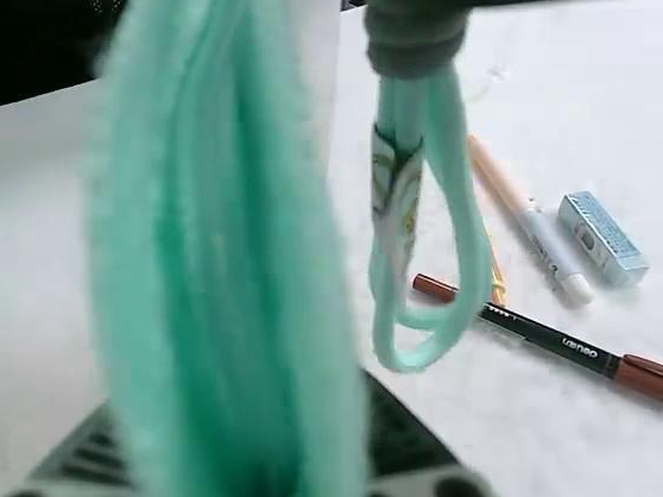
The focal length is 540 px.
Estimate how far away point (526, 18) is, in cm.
49.1
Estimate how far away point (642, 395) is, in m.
0.241
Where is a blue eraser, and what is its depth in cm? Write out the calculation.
Location: (604, 238)
Edge pixels: (565, 194), (636, 282)
Size in the image = sqrt((636 - 565)^2 + (282 - 194)^2) = 113 px
True size ≈ 6.1 cm
Distance from the camera = focal length * true size / size in the image = 540 * 6.1 / 113 = 29.2 cm
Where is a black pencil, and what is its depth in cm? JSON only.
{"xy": [544, 334], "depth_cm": 25.8}
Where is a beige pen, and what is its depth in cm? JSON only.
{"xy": [521, 218], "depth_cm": 31.9}
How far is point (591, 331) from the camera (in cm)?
26.6
